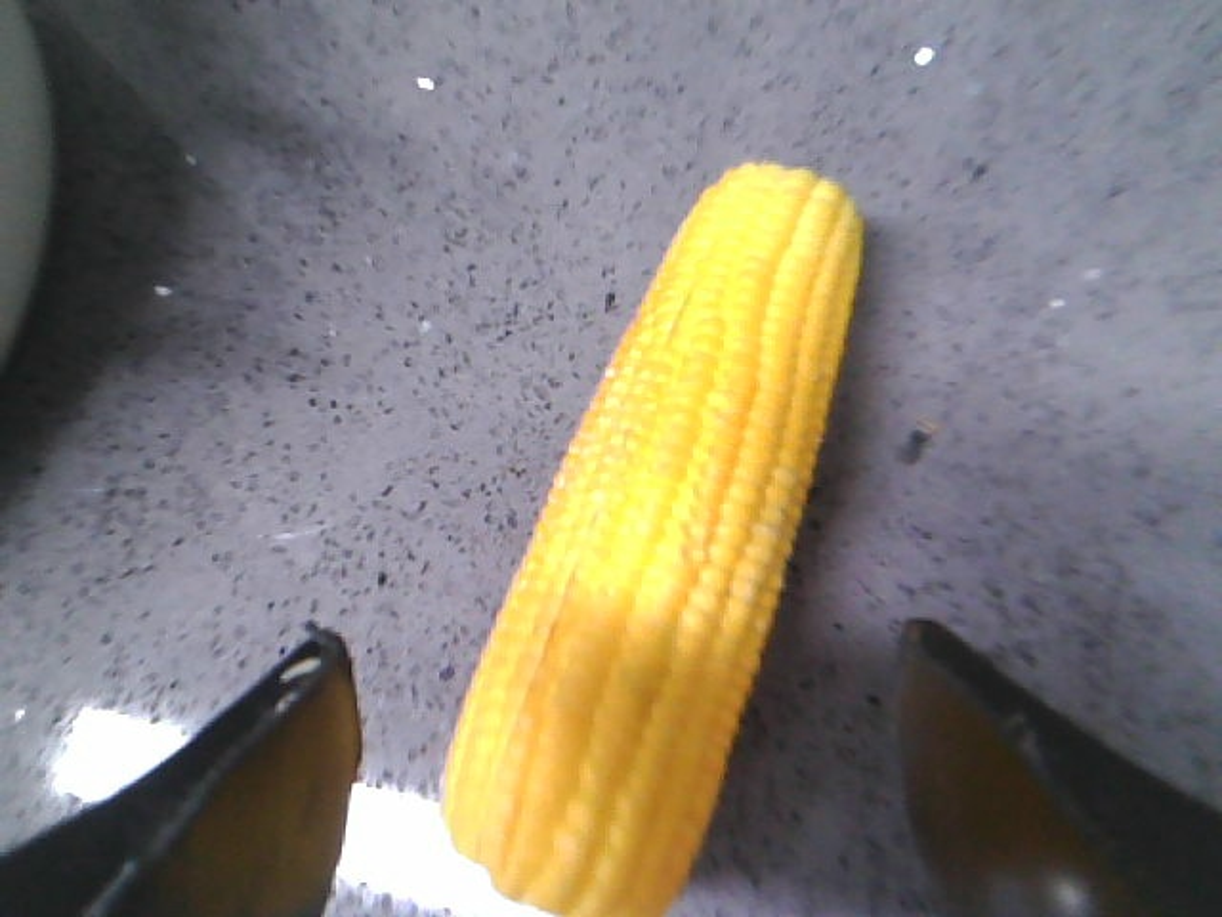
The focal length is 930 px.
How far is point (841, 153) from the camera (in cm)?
24.1
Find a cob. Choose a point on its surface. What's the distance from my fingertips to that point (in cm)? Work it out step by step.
Where the fingertips would meet: at (624, 692), depth ~ 11.7 cm
Cob: at (669, 554), depth ~ 17.0 cm
Forward = object depth - fingertip depth = 17.0 - 11.7 = 5.3 cm
Right of the fingertips ~ 0.9 cm
Down from the fingertips ~ -1.1 cm
Total distance = sqrt(forward**2 + right**2 + down**2) = sqrt(5.3**2 + 0.9**2 + (-1.1)**2) = 5.5 cm
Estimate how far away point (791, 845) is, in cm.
19.8
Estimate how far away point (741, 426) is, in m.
0.18
